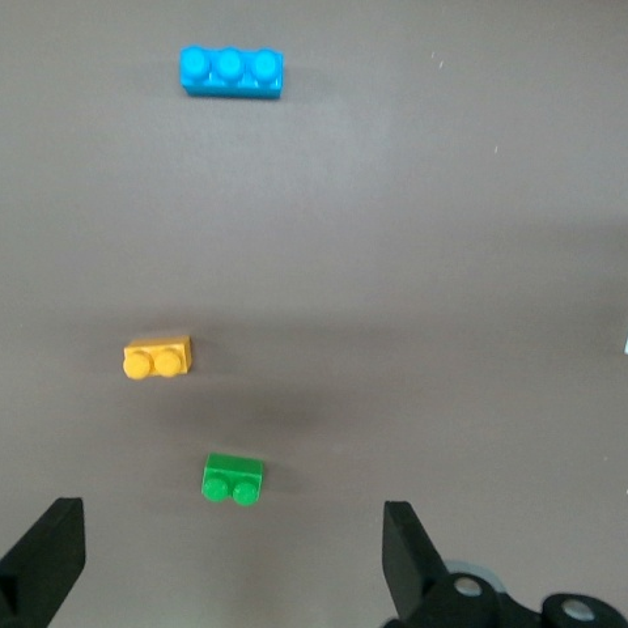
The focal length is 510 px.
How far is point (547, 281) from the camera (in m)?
0.547
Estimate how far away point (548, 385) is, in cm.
57.1
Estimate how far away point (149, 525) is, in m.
0.598
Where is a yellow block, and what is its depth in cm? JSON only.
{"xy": [149, 356], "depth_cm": 51.5}
